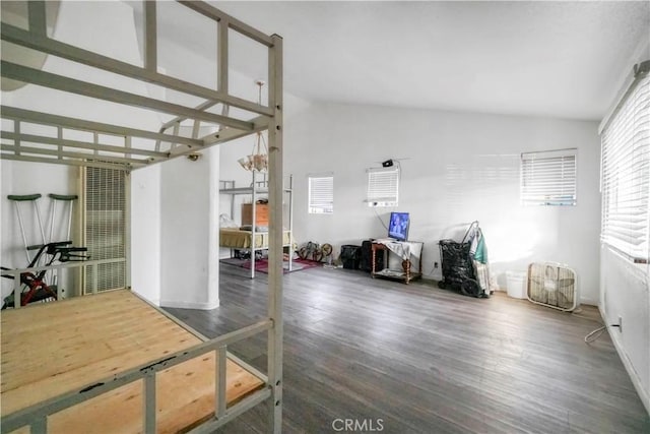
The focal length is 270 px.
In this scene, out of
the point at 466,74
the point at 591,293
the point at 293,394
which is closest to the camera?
the point at 293,394

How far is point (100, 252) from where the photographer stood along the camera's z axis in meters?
2.91

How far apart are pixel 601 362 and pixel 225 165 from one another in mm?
7693

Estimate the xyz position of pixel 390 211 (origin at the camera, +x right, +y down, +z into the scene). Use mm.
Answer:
(1351, -105, 5641)

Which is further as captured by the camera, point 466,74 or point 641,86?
point 466,74

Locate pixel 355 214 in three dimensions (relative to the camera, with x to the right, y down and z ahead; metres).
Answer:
(0.70, -0.05, 6.16)

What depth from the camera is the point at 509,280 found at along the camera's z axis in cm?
409

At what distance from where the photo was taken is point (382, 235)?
228 inches

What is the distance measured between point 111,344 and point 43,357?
0.94 feet

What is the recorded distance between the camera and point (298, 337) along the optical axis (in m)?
2.75

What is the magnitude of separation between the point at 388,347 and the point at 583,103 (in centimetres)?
352

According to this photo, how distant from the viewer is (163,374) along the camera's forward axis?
1343mm

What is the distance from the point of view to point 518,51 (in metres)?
2.40

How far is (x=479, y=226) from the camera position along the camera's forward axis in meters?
4.55

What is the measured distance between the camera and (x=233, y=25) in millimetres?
969

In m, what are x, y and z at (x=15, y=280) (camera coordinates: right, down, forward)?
(-2.29, 0.47, 2.03)

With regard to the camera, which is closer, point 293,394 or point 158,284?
point 293,394

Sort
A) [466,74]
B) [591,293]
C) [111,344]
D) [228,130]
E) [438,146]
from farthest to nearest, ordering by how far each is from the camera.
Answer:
[438,146]
[591,293]
[466,74]
[111,344]
[228,130]

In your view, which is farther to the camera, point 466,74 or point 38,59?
point 466,74

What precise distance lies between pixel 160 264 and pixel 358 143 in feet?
14.5

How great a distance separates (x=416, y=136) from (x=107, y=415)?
540cm

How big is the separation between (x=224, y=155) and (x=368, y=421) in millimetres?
7087

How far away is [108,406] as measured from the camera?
1.14m
